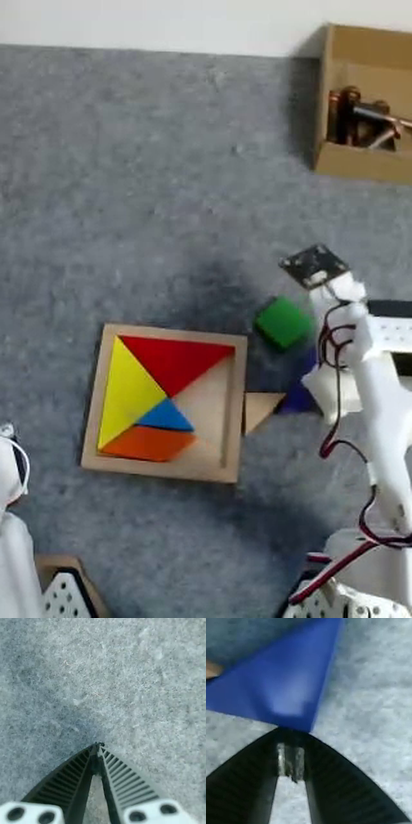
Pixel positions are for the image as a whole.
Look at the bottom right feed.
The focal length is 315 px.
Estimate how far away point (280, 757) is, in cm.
11.0
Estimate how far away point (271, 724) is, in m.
0.122
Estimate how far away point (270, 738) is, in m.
0.111
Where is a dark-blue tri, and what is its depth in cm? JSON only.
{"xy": [281, 679], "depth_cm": 10.7}
